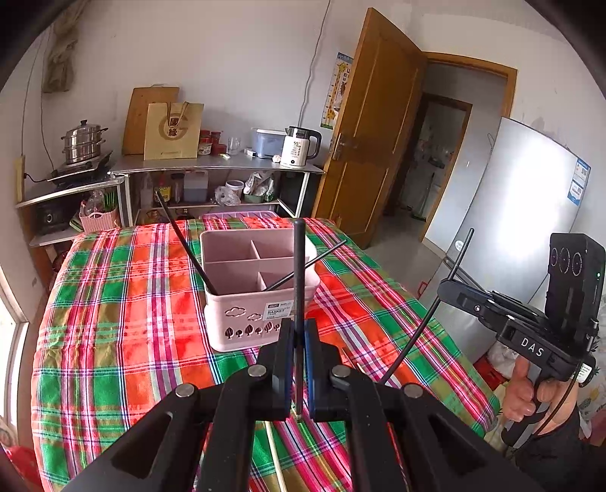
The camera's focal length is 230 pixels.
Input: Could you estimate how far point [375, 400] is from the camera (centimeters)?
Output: 6.4 cm
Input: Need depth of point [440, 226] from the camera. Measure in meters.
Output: 2.577 m
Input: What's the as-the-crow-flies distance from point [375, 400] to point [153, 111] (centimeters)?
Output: 135.1 cm
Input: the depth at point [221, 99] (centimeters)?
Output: 116.4 cm
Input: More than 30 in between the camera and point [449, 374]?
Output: Nope
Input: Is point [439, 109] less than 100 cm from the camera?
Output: Nope
